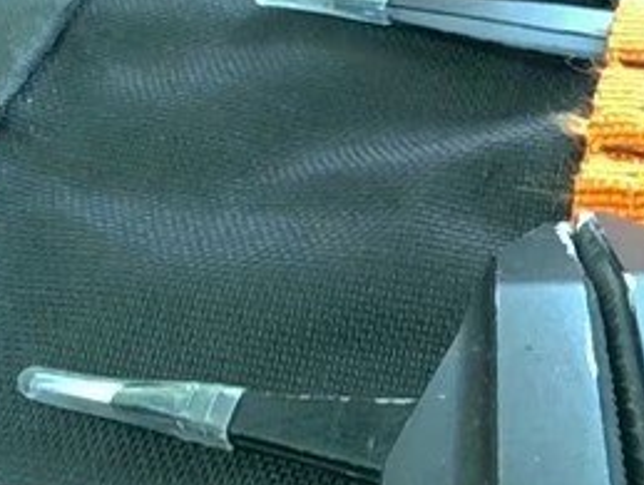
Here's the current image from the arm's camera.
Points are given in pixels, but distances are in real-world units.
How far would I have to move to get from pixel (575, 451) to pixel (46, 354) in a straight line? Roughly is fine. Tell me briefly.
Approximately 3 inches.

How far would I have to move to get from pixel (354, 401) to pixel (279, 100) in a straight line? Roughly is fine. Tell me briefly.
Approximately 2 inches.

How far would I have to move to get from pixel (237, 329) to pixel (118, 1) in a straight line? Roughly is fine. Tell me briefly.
Approximately 3 inches.

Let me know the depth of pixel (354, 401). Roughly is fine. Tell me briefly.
4 inches from the camera.

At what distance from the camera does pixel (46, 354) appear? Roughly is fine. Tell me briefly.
About 5 inches from the camera.

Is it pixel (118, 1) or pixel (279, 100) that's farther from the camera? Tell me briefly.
Pixel (118, 1), it's more distant.

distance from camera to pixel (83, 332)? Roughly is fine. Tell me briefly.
5 inches or so.

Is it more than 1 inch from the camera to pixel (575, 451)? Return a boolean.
true

